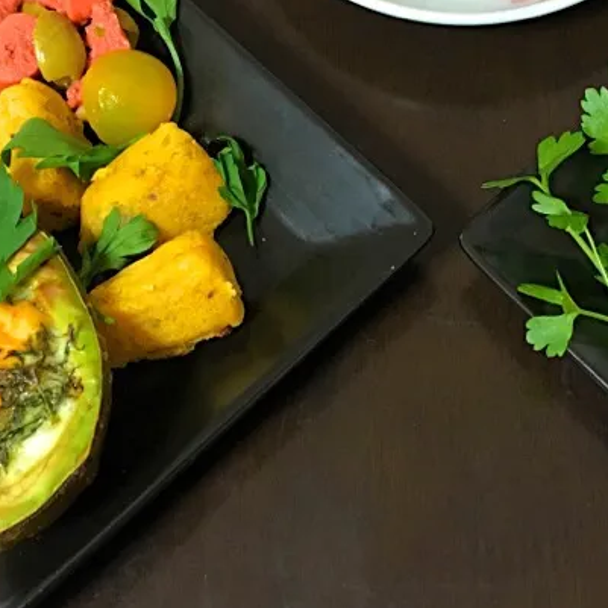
Operator: Is the sweet potato nugget @ (169, 300) more than 14 mm wide, edge to edge?
Robot: Yes
Operator: From the image, estimate how long the sweet potato nugget @ (169, 300) really is. Use millimeters. Number only.
Robot: 43
Operator: Looking at the picture, what's the actual width of the yellow potato cube @ (158, 187) in millimeters? Number only.
Robot: 44
